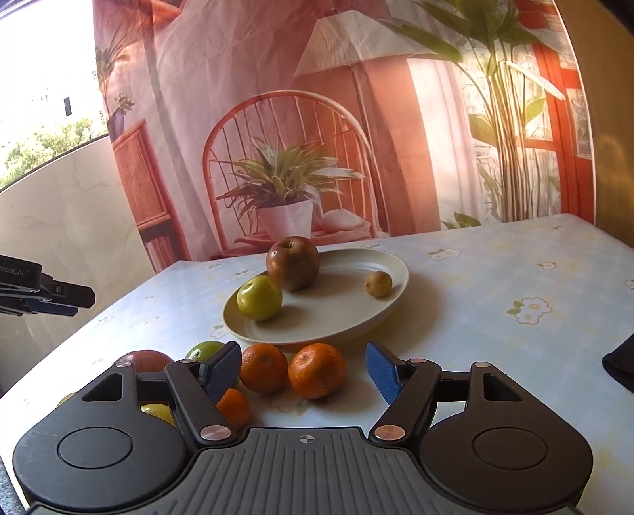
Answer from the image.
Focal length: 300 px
Q1. Does the green fruit seen at column 258, row 296 come in narrower than 2 centimetres?
A: No
B: Yes
A1. A

Q2. Pick the cream plate seen at column 333, row 310 as your reference: is the dark red apple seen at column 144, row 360 to the left or to the right in the frame?
A: left
B: right
A2. A

Q3. If the robot picked up the dark red apple and set it down at the green fruit seen at column 258, row 296, would the object move farther from the camera or closer to the camera?
A: farther
B: closer
A3. A

